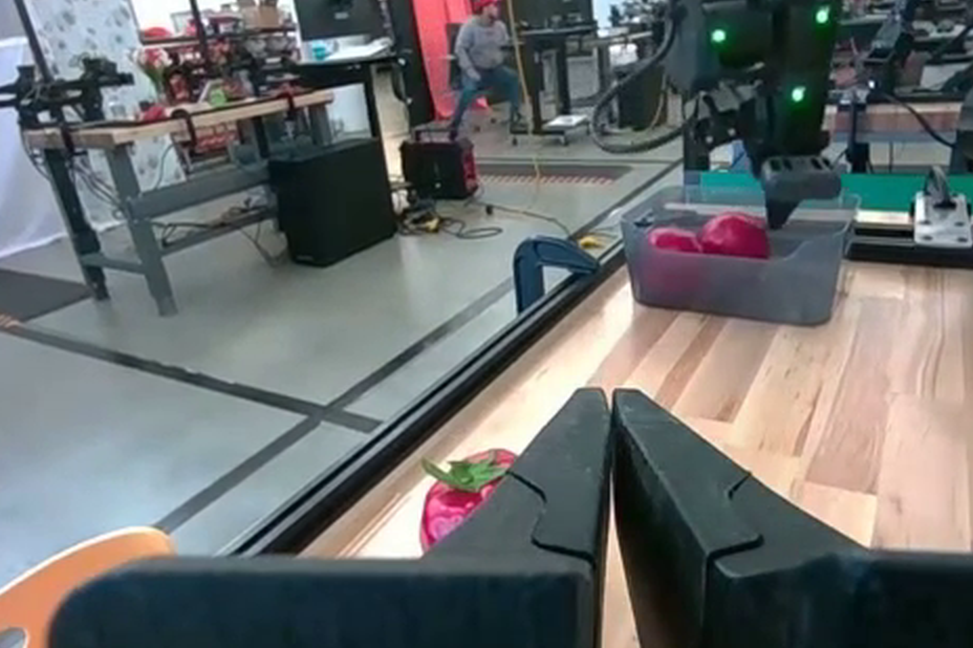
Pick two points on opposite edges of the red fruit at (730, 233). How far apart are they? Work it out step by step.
True size ≈ 6.0 cm
Edges: (701, 231), (768, 237)
Size in pixels = √((768 - 701)² + (237 - 231)²) = 67 px
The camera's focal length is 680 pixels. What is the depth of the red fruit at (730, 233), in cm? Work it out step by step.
Distance = focal length · true size / size in pixels = 680 · 6.0 / 67 = 60.9 cm
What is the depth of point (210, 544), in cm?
170.2
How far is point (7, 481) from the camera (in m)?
2.054
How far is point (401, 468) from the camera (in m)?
0.432
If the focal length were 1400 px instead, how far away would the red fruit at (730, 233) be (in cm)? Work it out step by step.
Distance = focal length · true size / size in pixels = 1400 · 6.0 / 67 = 125.4 cm
